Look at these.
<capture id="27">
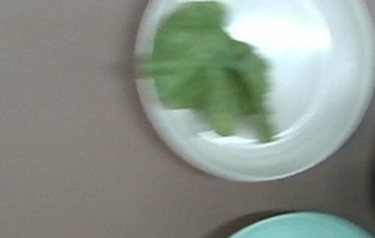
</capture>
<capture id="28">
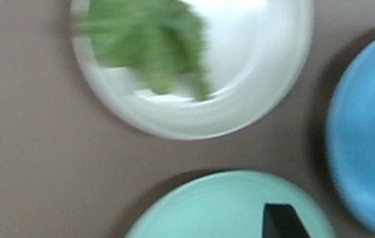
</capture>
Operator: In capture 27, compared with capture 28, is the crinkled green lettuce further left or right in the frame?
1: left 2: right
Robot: 2
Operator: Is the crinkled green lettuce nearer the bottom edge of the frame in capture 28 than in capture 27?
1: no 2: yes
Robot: 1
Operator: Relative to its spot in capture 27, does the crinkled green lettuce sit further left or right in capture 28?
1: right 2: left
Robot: 2
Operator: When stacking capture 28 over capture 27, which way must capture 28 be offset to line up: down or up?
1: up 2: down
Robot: 2
